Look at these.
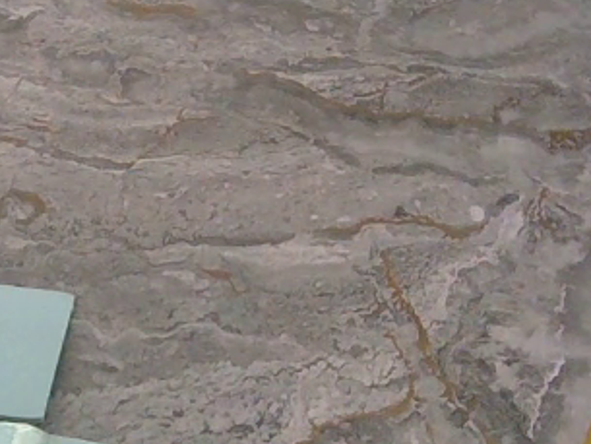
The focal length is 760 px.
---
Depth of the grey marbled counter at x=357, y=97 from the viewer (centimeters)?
roughly 23.6cm
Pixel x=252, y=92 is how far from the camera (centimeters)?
roughly 23.2cm
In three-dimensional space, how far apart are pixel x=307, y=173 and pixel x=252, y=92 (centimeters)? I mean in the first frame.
roughly 3.6cm
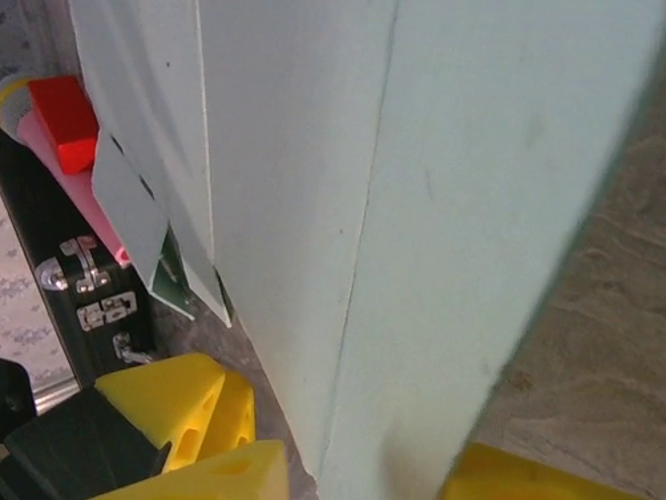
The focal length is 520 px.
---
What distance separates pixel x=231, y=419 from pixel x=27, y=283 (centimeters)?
roughly 63.4cm
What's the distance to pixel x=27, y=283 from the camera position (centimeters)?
roughly 71.9cm
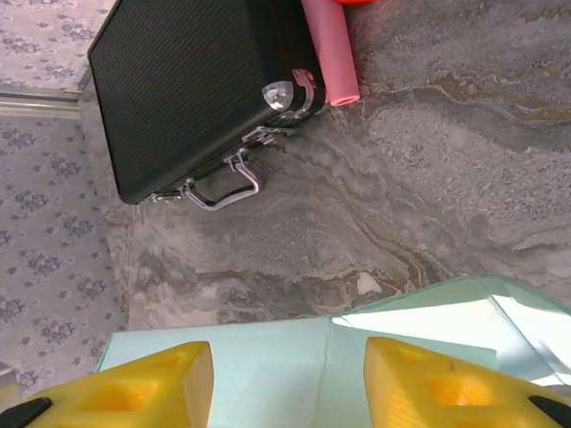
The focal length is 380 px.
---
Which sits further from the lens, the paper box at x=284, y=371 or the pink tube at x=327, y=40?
the pink tube
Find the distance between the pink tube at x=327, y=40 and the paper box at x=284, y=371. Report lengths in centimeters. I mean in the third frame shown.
roughly 22.1cm
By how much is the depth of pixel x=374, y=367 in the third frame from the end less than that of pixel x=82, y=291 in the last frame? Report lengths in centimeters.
49.1cm
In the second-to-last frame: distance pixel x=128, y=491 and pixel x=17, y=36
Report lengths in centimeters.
roughly 57.6cm
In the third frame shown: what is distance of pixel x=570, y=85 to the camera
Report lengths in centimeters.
roughly 19.4cm
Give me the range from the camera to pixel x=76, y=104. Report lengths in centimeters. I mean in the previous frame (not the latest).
roughly 34.9cm
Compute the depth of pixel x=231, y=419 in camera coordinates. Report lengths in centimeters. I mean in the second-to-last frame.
roughly 21.0cm
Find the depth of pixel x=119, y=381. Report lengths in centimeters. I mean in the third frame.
roughly 7.1cm
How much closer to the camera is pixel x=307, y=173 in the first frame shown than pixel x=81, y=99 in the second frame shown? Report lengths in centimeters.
13.7cm
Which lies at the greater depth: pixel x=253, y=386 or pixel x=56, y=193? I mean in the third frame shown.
pixel x=56, y=193
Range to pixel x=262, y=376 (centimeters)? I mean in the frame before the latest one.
roughly 23.6cm
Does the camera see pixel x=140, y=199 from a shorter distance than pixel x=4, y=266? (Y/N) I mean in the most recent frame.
Y
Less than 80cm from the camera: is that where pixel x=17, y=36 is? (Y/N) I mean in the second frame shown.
Y
